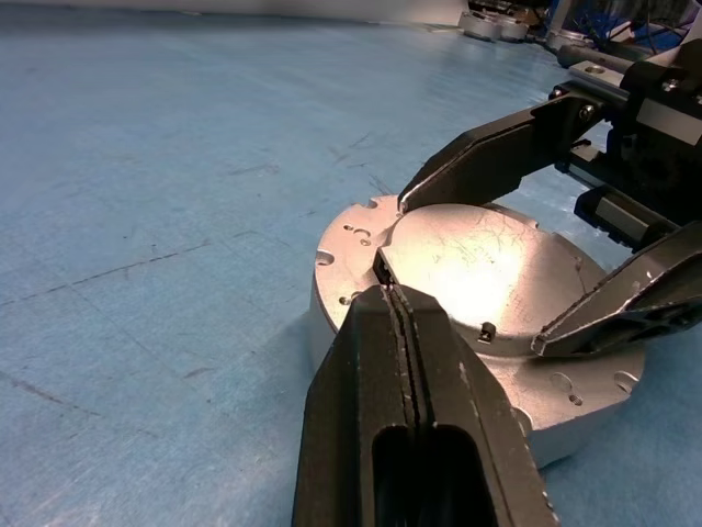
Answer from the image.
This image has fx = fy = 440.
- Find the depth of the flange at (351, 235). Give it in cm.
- Roughly 13.5 centimeters
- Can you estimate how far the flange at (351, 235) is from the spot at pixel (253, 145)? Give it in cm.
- Roughly 15.4 centimeters
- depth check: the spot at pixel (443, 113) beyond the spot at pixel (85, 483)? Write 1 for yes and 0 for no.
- 1
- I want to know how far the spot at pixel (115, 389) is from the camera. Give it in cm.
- Roughly 11.7 centimeters
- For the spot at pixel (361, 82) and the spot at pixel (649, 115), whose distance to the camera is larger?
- The spot at pixel (361, 82)
